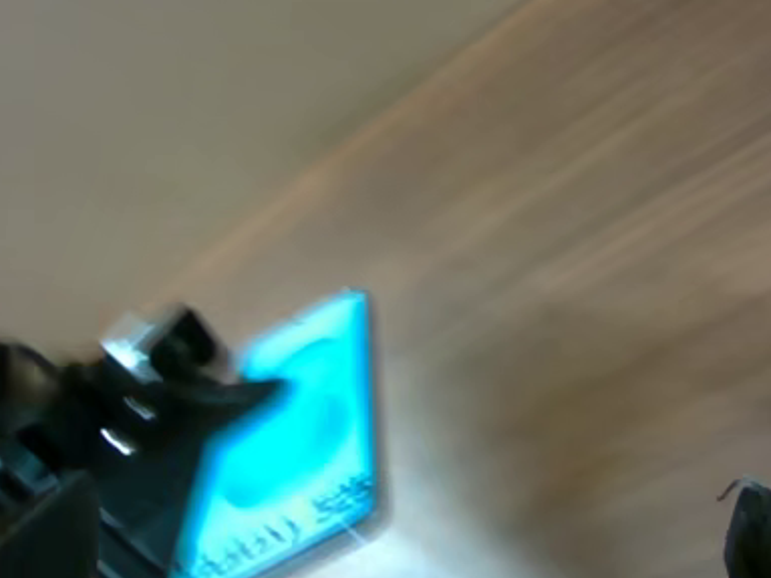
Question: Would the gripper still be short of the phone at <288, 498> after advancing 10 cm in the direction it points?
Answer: Nope

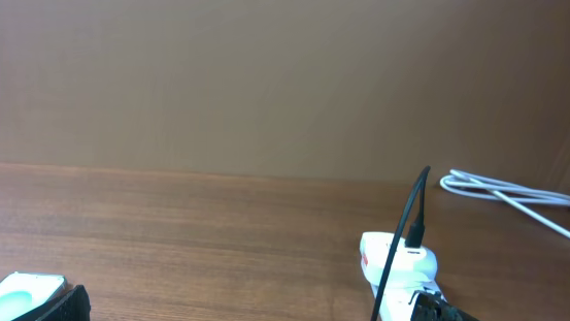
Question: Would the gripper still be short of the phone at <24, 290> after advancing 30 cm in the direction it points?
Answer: Nope

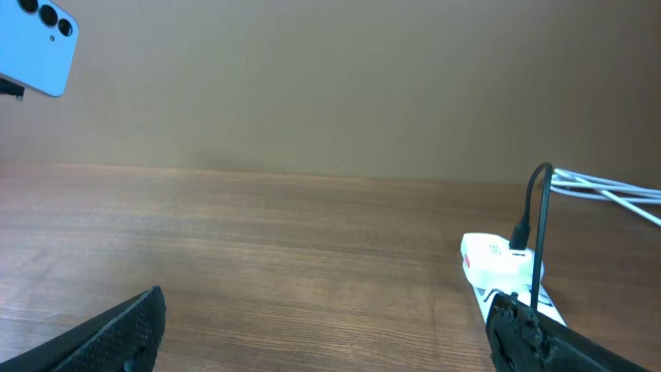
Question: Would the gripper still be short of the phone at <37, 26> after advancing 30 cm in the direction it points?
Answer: Nope

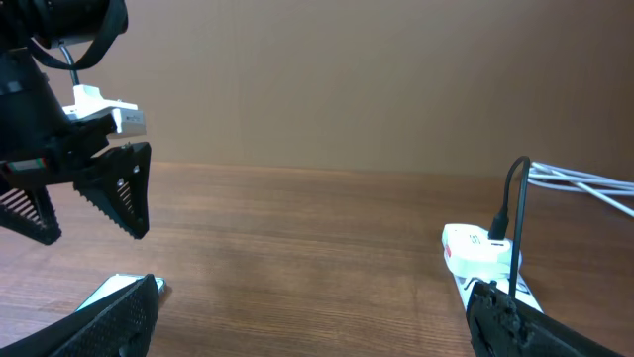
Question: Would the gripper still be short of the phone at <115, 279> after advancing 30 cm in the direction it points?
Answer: Nope

